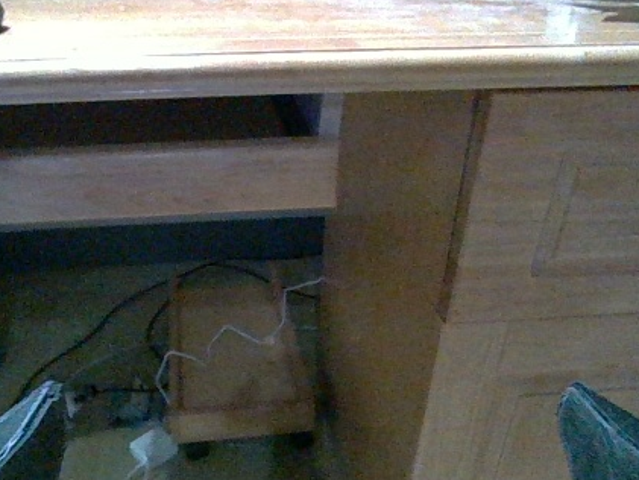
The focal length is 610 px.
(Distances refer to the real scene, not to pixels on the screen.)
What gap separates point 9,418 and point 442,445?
56.5cm

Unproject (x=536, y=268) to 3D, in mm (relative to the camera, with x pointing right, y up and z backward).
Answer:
(172, -23, -500)

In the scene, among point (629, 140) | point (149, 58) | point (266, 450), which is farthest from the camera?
point (266, 450)

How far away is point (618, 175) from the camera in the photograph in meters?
0.468

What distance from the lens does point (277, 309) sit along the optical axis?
131.0cm

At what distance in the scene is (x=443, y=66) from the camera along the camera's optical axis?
0.388 meters

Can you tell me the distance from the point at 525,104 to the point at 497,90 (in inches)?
0.95

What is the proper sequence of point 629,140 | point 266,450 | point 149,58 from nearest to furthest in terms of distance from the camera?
point 149,58
point 629,140
point 266,450

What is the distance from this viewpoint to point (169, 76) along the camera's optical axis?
363 millimetres

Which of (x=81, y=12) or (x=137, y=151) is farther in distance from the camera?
(x=81, y=12)

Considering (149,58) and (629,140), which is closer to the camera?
(149,58)

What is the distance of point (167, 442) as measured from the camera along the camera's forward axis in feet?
3.459

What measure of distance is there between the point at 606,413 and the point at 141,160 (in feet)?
1.124

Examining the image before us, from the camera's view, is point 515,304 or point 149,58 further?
point 515,304

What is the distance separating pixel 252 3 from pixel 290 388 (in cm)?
71.4

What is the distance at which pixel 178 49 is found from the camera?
0.384 metres

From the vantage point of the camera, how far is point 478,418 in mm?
581

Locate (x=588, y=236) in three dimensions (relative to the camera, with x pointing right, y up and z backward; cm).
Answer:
(20.7, 0.2, -49.1)

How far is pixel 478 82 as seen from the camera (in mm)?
399

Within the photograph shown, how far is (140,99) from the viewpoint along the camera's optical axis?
0.369m

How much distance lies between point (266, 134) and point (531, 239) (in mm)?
224

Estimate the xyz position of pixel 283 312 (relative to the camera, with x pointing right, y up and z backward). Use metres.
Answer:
(-0.079, -0.153, -1.280)

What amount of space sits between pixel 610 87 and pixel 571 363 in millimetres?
251
